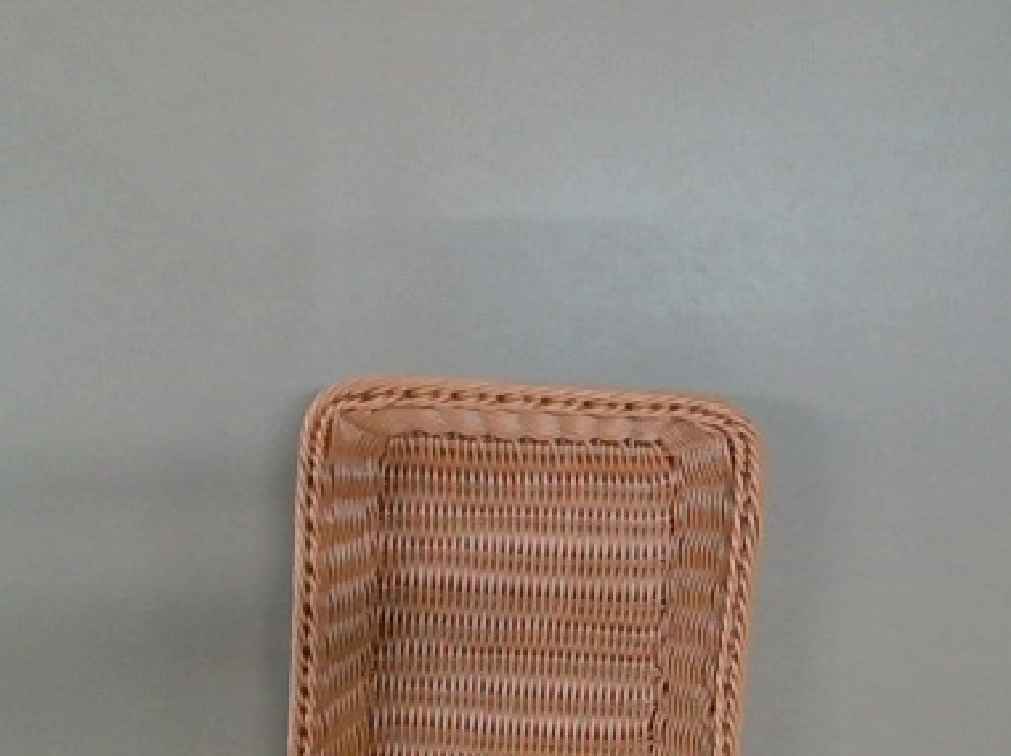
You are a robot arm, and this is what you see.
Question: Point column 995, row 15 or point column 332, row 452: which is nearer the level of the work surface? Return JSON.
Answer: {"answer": "point column 995, row 15"}

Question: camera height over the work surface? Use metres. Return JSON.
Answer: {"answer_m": 0.588}

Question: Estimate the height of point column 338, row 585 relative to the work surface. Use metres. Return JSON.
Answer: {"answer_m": 0.037}

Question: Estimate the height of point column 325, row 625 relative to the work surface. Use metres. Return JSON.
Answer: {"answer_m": 0.049}

